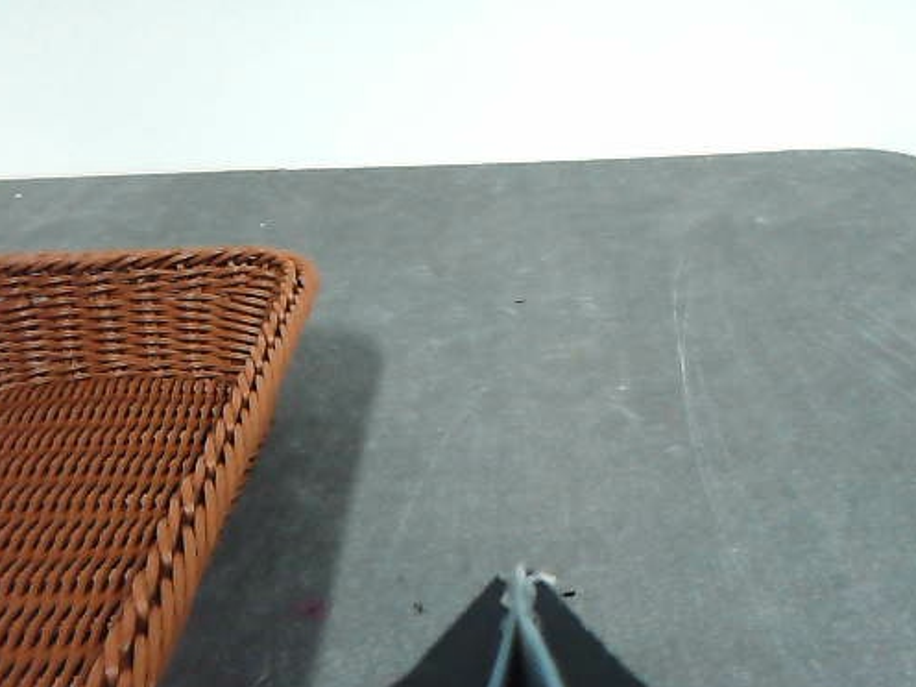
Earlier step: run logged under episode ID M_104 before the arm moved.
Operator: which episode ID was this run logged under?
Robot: The run was logged under episode ID M_104.
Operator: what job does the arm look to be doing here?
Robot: Unclear, possibly reaching toward the tabletop
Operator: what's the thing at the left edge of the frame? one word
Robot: Basket
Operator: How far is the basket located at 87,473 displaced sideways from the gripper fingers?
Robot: 0.177 m to the left
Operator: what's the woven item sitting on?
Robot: The woven basket is sitting on a grey tabletop.
